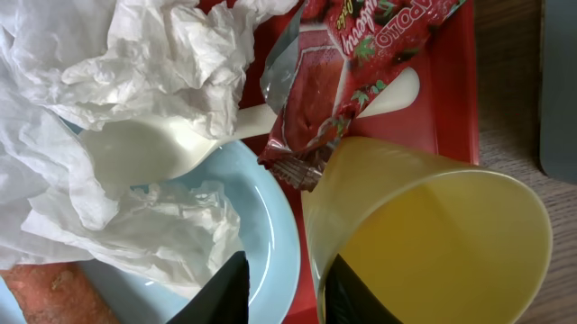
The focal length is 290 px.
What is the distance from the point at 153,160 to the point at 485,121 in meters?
0.182

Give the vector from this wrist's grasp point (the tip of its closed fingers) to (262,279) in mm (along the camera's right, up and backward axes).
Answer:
(-15, -36, -80)

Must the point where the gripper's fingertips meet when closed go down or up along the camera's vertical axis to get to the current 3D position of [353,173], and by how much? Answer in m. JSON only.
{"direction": "up", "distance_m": 0.030}

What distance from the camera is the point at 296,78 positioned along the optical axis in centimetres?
11.8

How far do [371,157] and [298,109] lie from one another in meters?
0.035

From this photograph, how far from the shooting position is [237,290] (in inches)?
3.00

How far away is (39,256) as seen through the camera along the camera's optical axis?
12.4 cm

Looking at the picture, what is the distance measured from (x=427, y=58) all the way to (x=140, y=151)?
145 millimetres

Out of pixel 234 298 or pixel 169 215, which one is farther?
pixel 169 215

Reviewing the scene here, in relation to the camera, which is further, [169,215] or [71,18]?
[169,215]

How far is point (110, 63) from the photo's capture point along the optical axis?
97mm

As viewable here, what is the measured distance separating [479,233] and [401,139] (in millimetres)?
69

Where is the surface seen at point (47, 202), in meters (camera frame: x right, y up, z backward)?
(-0.085, -0.014, -0.102)

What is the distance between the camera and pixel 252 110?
121 mm

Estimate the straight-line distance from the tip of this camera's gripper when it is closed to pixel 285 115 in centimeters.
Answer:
5.6

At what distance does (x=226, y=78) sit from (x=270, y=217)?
79 mm

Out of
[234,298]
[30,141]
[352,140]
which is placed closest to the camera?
[234,298]

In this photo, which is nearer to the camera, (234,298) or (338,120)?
(234,298)

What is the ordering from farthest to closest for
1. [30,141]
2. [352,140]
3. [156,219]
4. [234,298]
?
[352,140]
[156,219]
[30,141]
[234,298]

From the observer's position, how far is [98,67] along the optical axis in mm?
95

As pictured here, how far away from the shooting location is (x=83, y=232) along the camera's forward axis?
103 millimetres

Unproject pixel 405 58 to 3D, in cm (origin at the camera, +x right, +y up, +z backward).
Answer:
(5.4, 4.9, -13.5)

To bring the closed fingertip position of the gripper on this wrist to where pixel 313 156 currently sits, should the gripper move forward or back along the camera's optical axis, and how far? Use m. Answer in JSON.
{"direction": "forward", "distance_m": 0.018}

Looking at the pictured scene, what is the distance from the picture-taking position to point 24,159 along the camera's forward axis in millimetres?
99

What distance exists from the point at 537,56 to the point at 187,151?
0.197 meters

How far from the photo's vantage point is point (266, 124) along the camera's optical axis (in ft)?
0.404

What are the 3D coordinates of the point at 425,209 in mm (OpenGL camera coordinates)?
(63, -22, -136)
